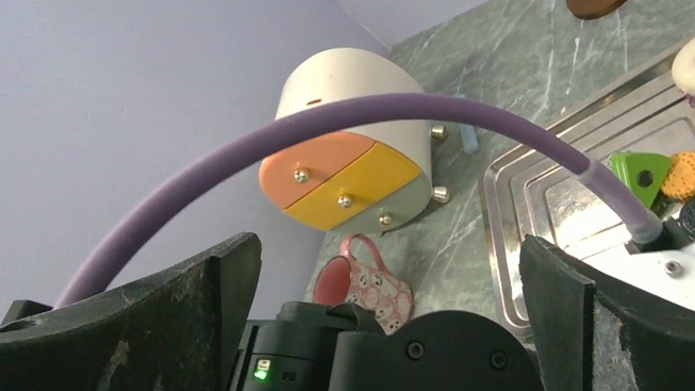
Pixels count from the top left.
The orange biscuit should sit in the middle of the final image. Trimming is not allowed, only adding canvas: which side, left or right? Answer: Right
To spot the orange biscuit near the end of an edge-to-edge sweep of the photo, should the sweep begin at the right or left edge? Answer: Left
